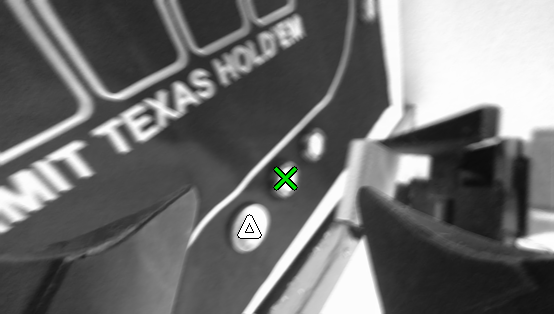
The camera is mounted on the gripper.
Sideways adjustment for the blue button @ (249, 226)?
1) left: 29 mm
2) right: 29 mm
1) left: 29 mm
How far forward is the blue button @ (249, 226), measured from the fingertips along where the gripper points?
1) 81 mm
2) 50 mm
2) 50 mm
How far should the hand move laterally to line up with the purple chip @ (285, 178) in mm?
Right: 11 mm
